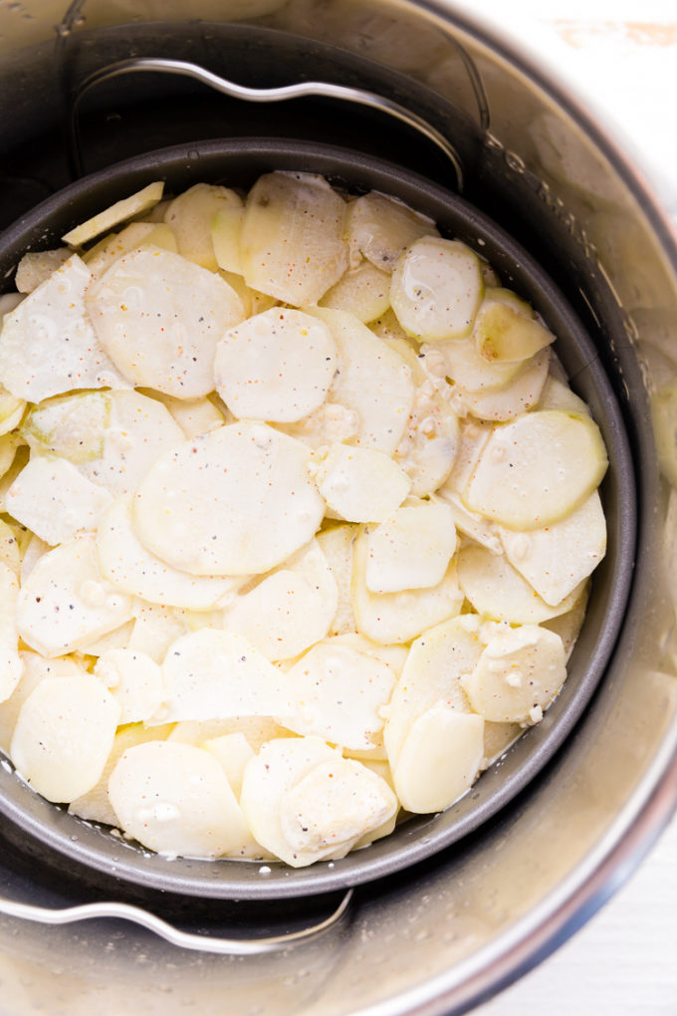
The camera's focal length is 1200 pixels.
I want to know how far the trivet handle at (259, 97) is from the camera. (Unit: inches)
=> 12.5 in.
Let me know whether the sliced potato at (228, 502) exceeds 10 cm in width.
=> No.
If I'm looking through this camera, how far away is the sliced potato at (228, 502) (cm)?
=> 33.7 cm.
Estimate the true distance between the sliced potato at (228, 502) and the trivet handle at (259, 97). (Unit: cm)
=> 10.9 cm.
